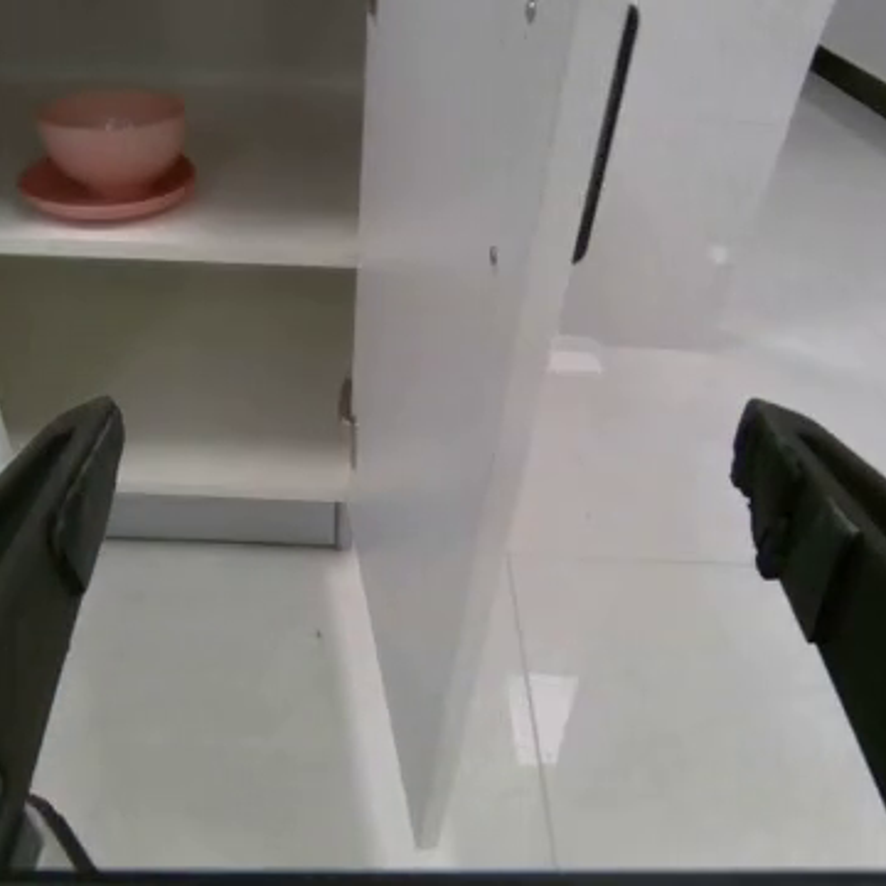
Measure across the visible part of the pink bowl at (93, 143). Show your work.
Physical size ≈ 11.9 cm
Edge pixels: (45, 143), (180, 143)
Apparent size = 180 − 45 = 135 px
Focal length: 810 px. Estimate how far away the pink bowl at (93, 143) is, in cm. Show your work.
Distance = focal length × physical size ÷ apparent size = 810 × 11.9 ÷ 135 = 71.4 cm
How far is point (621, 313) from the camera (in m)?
1.335
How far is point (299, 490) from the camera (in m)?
0.887
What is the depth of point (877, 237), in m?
1.689
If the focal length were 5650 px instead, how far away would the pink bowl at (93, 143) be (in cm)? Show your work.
Distance = focal length × physical size ÷ apparent size = 5650 × 11.9 ÷ 135 = 498.0 cm
